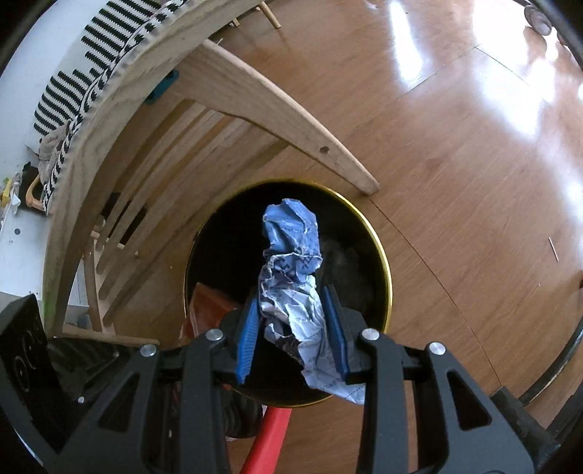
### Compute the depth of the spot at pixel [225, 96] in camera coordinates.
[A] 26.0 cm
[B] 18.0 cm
B

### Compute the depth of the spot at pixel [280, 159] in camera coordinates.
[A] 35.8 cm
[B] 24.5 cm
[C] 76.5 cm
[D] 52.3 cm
D

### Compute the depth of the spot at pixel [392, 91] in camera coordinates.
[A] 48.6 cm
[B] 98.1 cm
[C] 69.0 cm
A

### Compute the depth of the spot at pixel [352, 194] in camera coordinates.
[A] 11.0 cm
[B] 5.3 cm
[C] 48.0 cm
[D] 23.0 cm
C

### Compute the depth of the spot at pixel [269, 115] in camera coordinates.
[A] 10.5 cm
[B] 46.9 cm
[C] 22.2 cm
C

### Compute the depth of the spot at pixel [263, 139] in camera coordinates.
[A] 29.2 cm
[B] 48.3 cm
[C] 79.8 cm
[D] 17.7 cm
B

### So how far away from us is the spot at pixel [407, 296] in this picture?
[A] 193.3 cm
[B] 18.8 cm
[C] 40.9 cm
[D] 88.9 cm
C

